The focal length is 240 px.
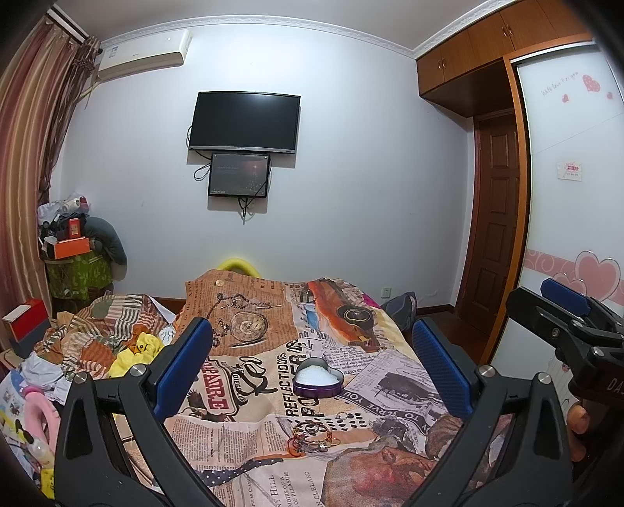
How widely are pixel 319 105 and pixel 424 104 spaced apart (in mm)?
978

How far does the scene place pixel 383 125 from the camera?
63.95 inches

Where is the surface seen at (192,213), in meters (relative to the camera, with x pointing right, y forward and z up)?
(-0.809, 1.454, 0.256)

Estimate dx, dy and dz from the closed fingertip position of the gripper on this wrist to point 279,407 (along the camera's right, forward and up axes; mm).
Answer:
(-56, 216, -233)

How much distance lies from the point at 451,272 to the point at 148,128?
2.877 metres

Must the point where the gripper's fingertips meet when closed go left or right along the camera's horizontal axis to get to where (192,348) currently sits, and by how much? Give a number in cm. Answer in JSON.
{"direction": "left", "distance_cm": 5.0}

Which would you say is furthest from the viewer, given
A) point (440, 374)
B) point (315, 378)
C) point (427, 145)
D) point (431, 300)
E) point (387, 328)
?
point (431, 300)

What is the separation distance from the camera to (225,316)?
2.416 feet

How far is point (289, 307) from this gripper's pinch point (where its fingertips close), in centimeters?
73.5

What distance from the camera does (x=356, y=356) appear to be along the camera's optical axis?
0.536m

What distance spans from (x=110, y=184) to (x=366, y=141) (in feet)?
6.373

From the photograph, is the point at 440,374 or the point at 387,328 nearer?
the point at 440,374

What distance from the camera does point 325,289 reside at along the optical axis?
3.394 ft

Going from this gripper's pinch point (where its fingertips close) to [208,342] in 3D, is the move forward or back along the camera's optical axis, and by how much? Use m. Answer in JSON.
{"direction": "back", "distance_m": 0.029}

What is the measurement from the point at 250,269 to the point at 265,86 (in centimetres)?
130.7

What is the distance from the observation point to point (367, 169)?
1.667 m

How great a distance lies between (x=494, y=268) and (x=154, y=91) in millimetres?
3054

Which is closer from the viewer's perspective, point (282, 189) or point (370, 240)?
point (282, 189)

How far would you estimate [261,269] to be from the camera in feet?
5.396

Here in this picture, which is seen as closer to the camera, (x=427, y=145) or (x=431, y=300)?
(x=427, y=145)

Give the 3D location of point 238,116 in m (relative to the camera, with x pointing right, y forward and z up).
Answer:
(-0.484, 1.329, 0.872)

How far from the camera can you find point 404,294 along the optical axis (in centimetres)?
180.8

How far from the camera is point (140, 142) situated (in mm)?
1249

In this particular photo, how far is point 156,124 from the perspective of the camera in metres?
1.253

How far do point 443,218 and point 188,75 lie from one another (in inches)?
94.63

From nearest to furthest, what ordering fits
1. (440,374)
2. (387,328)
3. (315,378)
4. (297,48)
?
(440,374)
(315,378)
(387,328)
(297,48)

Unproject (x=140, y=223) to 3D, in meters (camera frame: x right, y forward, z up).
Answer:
(-1.210, 1.369, 0.195)
